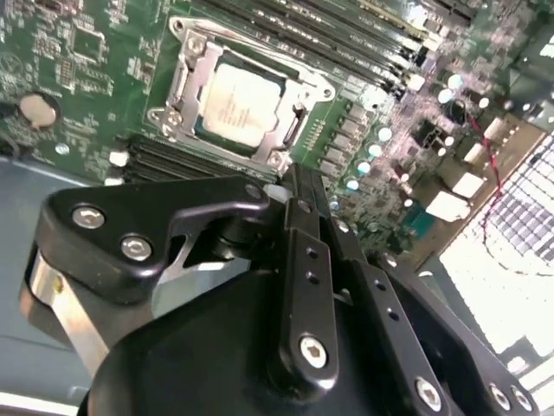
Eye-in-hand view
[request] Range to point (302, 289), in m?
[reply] Around 0.076 metres.
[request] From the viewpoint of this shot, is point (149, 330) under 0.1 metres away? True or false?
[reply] True
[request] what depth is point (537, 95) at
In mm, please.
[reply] Depth: 200 millimetres.
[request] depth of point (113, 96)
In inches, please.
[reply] The camera is 8.3 inches from point (113, 96).
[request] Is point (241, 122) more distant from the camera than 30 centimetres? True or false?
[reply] False
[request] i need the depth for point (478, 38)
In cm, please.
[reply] Point (478, 38) sits about 19.6 centimetres away.
